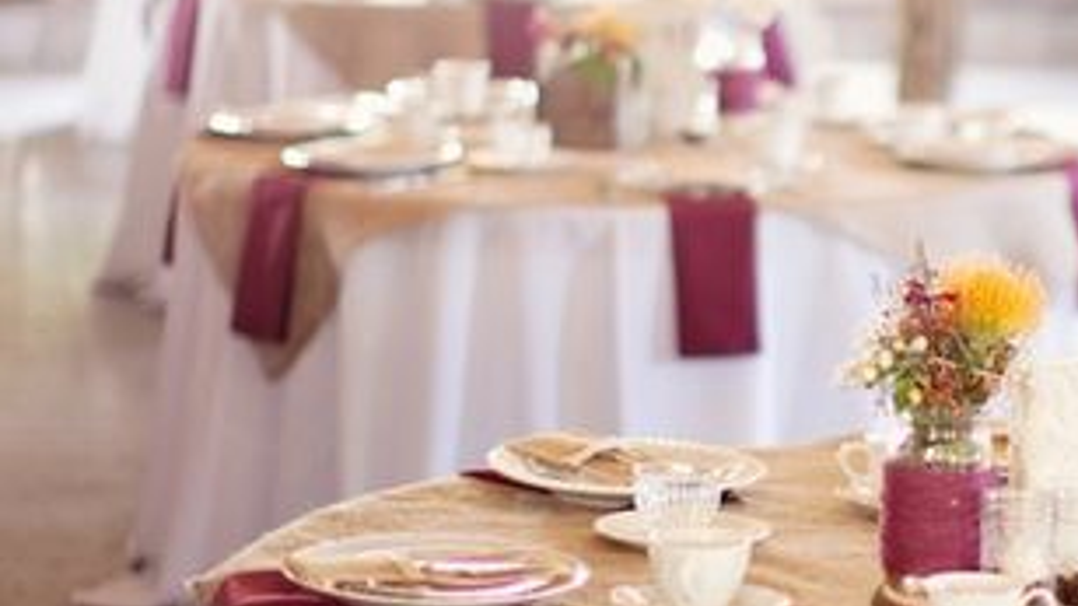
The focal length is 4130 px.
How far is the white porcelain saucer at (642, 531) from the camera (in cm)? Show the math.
Opposite edges: (593, 532), (769, 526)
Real size ~ 15.8 cm
Size in pixels = sqrt((769 - 593)**2 + (532 - 526)**2) = 176 px
Distance = focal length * real size / size in pixels = 4130 * 15.8 / 176 = 370.8 cm
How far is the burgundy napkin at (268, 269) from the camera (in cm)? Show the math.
Opposite edges: (278, 167), (257, 346)
Real size ~ 25.8 cm
Size in pixels = sqrt((278 - 257)**2 + (346 - 167)**2) = 180 px
Distance = focal length * real size / size in pixels = 4130 * 25.8 / 180 = 592.0 cm
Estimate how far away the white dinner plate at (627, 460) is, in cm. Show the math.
Opposite edges: (475, 467), (755, 485)
Real size ~ 26.6 cm
Size in pixels = sqrt((755 - 475)**2 + (485 - 467)**2) = 281 px
Distance = focal length * real size / size in pixels = 4130 * 26.6 / 281 = 391.0 cm
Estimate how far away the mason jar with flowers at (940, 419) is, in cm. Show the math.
Opposite edges: (971, 263), (894, 589)
Real size ~ 28.3 cm
Size in pixels = sqrt((971 - 894)**2 + (589 - 263)**2) = 335 px
Distance = focal length * real size / size in pixels = 4130 * 28.3 / 335 = 348.9 cm
